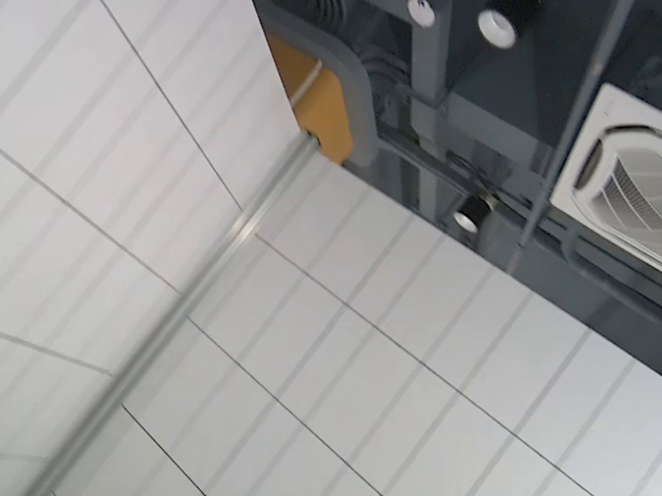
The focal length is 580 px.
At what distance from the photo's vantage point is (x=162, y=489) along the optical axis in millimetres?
818

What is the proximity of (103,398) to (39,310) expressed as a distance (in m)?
0.26

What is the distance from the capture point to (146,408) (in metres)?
0.86

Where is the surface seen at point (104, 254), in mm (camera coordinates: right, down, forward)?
(-299, 8, 723)

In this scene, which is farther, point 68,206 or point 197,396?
point 197,396

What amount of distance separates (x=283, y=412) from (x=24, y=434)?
38.1cm

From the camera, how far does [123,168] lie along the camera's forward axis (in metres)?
0.68

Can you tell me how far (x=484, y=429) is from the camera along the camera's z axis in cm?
82.5

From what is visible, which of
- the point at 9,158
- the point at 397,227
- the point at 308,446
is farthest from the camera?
the point at 397,227

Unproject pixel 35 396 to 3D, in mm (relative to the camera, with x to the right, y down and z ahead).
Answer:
(-414, 195, 744)

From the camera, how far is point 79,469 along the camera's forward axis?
2.753 feet

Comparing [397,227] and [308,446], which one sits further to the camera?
[397,227]

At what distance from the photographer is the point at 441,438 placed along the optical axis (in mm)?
822

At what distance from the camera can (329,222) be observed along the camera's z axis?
93.2 cm

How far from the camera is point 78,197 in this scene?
63.3 cm

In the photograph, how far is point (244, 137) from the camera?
861 mm

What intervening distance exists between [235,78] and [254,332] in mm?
352

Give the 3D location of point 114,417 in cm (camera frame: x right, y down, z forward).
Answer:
(-34.3, 25.3, 85.7)

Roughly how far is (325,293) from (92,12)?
0.50 meters

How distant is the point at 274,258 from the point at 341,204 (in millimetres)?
133

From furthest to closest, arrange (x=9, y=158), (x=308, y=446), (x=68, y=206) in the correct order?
(x=308, y=446)
(x=68, y=206)
(x=9, y=158)

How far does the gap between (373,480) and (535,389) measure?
25.3 centimetres
